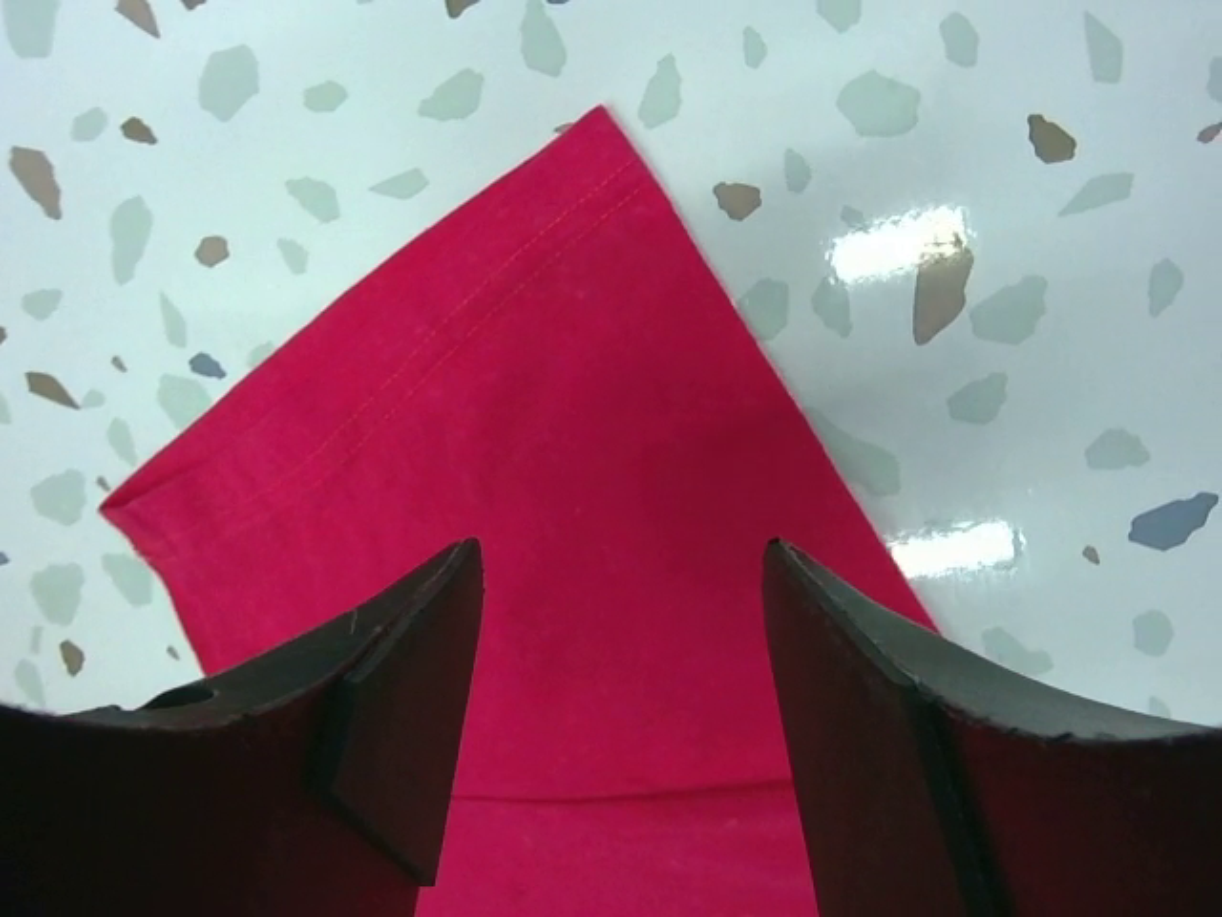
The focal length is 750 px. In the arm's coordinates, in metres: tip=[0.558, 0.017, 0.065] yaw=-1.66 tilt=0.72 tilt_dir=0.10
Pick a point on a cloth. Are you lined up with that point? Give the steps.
Cloth: at (545, 386)
Where the gripper would land if lowered vertically: (653, 508)
Offset right in the image ≈ -0.028 m
Offset up in the image ≈ 0.032 m
Image right, in the arm's axes = (cos(yaw), sin(yaw)) = (cos(-1.66), sin(-1.66)) = (-0.089, -0.996)
Image up, in the arm's axes = (-sin(yaw), cos(yaw)) = (0.996, -0.089)
Move = offset right · image right + offset up · image up = -0.028 · (-0.089, -0.996) + 0.032 · (0.996, -0.089) = (0.034, 0.025) m
Target = tip + move = (0.558, 0.017) + (0.034, 0.025) = (0.592, 0.042) m
Length of the move = √(0.034² + 0.025²) = 0.042 m
Lined up (within 0.02 m)? 0.042 ≥ 0.02, so no
